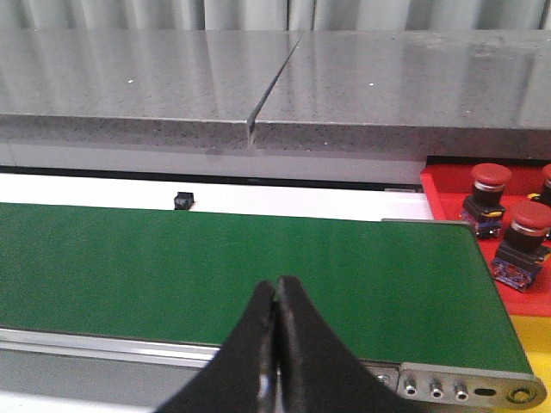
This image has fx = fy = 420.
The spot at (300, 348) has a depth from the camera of 3 inches.
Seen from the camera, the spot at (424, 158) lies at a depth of 21 inches.
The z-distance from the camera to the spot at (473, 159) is 20 inches.
